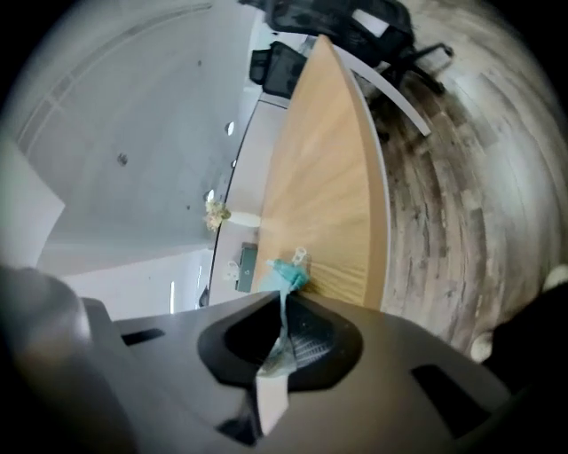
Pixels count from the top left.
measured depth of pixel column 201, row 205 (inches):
195
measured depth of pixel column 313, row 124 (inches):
9
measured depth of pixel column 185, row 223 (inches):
157
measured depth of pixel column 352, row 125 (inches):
4
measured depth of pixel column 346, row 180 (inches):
5
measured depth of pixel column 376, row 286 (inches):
3
